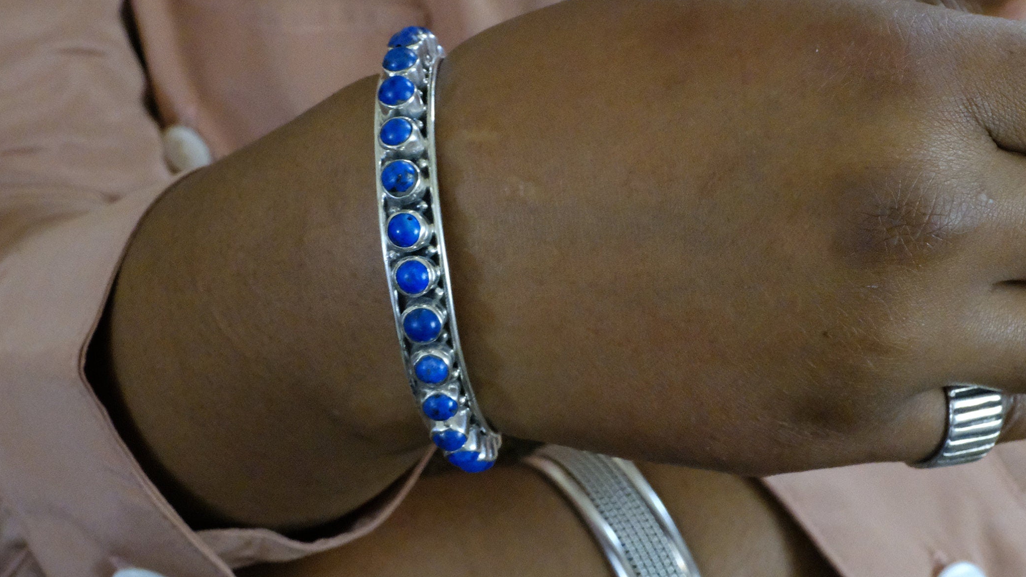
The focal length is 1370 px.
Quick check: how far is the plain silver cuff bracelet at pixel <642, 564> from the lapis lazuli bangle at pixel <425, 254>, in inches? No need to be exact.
4
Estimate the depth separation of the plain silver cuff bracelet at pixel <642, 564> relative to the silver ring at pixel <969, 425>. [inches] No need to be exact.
3
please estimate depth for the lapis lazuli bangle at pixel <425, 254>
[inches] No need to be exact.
7
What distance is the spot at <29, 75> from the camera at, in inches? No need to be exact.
11
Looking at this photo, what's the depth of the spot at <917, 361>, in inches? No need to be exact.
7
